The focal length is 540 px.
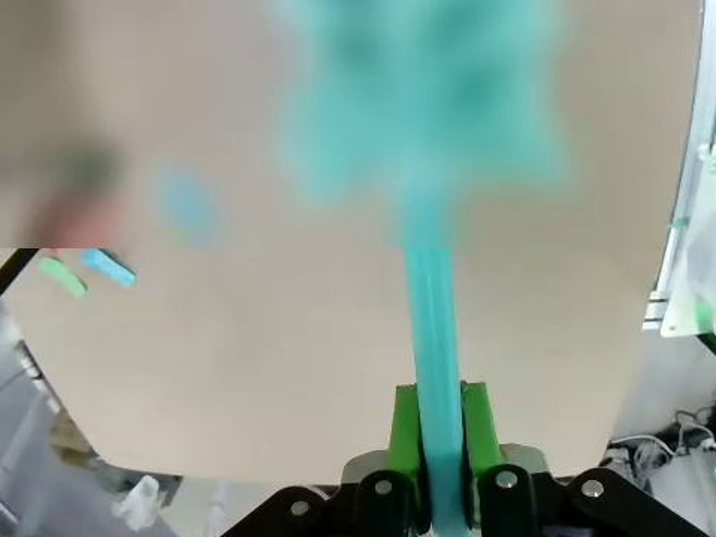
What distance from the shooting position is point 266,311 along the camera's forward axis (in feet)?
1.423

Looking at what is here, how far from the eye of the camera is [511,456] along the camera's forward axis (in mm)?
114

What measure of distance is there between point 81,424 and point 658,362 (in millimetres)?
1636

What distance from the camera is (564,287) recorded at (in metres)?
0.396

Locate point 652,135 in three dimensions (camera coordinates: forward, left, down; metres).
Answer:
(0.315, -0.194, -0.089)

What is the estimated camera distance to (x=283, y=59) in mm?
313

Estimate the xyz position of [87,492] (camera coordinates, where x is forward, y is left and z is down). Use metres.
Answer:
(2.375, 1.401, 1.134)

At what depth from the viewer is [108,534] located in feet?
8.764

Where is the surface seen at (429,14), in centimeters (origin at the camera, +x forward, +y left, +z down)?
(9.5, -1.3, -4.9)

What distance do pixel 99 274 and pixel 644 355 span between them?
1.607 m

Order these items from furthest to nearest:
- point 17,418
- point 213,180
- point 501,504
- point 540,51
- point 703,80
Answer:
1. point 17,418
2. point 703,80
3. point 213,180
4. point 540,51
5. point 501,504

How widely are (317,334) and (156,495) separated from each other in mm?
1393

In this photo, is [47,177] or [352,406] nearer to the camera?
[47,177]

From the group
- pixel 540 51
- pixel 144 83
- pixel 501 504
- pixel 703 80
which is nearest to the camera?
pixel 501 504

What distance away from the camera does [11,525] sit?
2.939m

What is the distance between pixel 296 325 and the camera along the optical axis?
44.0 centimetres

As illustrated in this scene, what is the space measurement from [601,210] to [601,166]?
3.4 cm

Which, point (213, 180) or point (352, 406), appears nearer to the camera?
point (213, 180)

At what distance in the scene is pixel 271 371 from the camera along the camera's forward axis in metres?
0.475

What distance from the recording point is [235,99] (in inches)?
13.05

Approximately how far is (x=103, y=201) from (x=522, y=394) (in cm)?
39.1

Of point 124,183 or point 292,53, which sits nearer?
point 292,53

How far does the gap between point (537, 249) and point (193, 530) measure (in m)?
2.714
